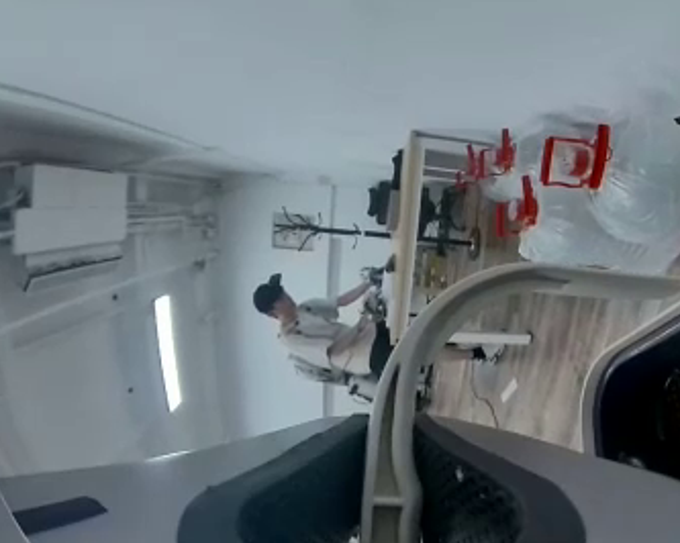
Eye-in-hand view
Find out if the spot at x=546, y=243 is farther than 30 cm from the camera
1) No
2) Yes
2

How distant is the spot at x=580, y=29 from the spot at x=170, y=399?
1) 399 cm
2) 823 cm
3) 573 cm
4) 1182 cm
1

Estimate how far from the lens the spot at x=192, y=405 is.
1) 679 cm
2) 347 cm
2

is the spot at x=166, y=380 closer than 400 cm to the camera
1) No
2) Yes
2

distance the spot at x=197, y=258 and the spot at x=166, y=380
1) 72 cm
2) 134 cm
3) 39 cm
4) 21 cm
2

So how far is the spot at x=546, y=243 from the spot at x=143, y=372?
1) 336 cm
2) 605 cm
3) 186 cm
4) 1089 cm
1

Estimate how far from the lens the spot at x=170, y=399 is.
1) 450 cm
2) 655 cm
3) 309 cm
3

